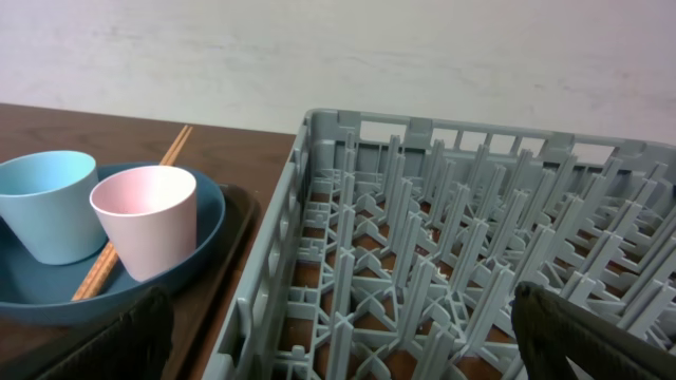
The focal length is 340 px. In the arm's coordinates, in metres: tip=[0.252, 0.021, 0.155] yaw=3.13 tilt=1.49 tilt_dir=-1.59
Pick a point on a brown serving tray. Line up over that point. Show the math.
Brown serving tray: at (22, 337)
Where the gripper would land: below the picture
Error right in the picture: about -0.222 m
Error up in the picture: about 0.098 m
Picture right, in the arm's axes = (cos(yaw), sin(yaw)) = (cos(3.13), sin(3.13)) = (-1.000, 0.012)
Picture up, in the arm's axes = (-sin(yaw), cos(yaw)) = (-0.012, -1.000)
Move = error right * picture right + error up * picture up = -0.222 * (-1.000, 0.012) + 0.098 * (-0.012, -1.000) = (0.221, -0.101) m
New position = tip + move = (0.252, 0.021) + (0.221, -0.101) = (0.473, -0.080) m
Distance to move = sqrt(0.221^2 + (-0.101)^2) = 0.243 m
Lined up before the move (within 0.02 m)? 0.243 >= 0.02, so no
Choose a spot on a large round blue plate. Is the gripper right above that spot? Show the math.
Large round blue plate: at (38, 285)
Where the gripper would land: below the picture
Error right in the picture: about -0.243 m
Error up in the picture: about 0.143 m
Picture right, in the arm's axes = (cos(yaw), sin(yaw)) = (cos(3.13), sin(3.13)) = (-1.000, 0.012)
Picture up, in the arm's axes = (-sin(yaw), cos(yaw)) = (-0.012, -1.000)
Move = error right * picture right + error up * picture up = -0.243 * (-1.000, 0.012) + 0.143 * (-0.012, -1.000) = (0.241, -0.146) m
New position = tip + move = (0.252, 0.021) + (0.241, -0.146) = (0.493, -0.125) m
Distance to move = sqrt(0.241^2 + (-0.146)^2) = 0.282 m
Lined up (within 0.02 m)? 0.282 >= 0.02, so no
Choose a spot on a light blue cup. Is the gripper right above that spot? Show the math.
Light blue cup: at (48, 178)
Where the gripper would land: below the picture
Error right in the picture: about -0.254 m
Error up in the picture: about 0.202 m
Picture right, in the arm's axes = (cos(yaw), sin(yaw)) = (cos(3.13), sin(3.13)) = (-1.000, 0.012)
Picture up, in the arm's axes = (-sin(yaw), cos(yaw)) = (-0.012, -1.000)
Move = error right * picture right + error up * picture up = -0.254 * (-1.000, 0.012) + 0.202 * (-0.012, -1.000) = (0.252, -0.205) m
New position = tip + move = (0.252, 0.021) + (0.252, -0.205) = (0.504, -0.184) m
Distance to move = sqrt(0.252^2 + (-0.205)^2) = 0.325 m
Lined up (within 0.02 m)? 0.325 >= 0.02, so no
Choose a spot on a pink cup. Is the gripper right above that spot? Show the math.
Pink cup: at (144, 200)
Where the gripper would land: below the picture
Error right in the picture: about -0.166 m
Error up in the picture: about 0.193 m
Picture right, in the arm's axes = (cos(yaw), sin(yaw)) = (cos(3.13), sin(3.13)) = (-1.000, 0.012)
Picture up, in the arm's axes = (-sin(yaw), cos(yaw)) = (-0.012, -1.000)
Move = error right * picture right + error up * picture up = -0.166 * (-1.000, 0.012) + 0.193 * (-0.012, -1.000) = (0.164, -0.195) m
New position = tip + move = (0.252, 0.021) + (0.164, -0.195) = (0.416, -0.174) m
Distance to move = sqrt(0.164^2 + (-0.195)^2) = 0.255 m
Lined up (within 0.02 m)? 0.255 >= 0.02, so no
